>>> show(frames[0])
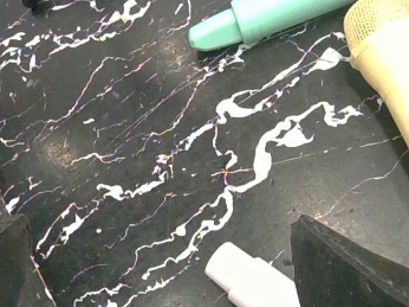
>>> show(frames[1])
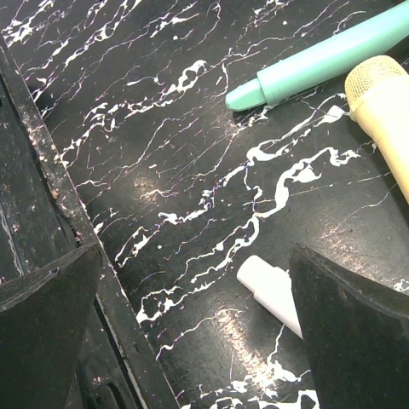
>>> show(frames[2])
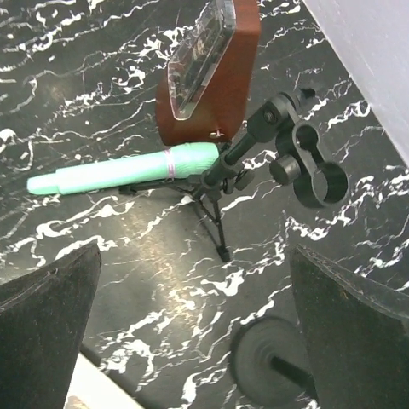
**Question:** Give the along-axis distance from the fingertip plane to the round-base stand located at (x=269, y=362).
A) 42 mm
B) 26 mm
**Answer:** A

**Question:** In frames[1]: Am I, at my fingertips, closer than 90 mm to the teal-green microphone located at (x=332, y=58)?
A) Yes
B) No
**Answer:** B

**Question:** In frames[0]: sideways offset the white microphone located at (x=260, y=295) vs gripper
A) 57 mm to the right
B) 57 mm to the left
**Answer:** A

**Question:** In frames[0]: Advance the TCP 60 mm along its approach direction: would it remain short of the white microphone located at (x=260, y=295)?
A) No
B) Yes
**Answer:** A

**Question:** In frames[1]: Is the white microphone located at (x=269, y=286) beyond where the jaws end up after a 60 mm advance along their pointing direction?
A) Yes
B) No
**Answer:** B

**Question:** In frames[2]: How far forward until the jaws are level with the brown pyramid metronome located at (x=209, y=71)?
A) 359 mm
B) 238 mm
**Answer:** B

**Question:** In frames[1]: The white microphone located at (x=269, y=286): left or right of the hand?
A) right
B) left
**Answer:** A

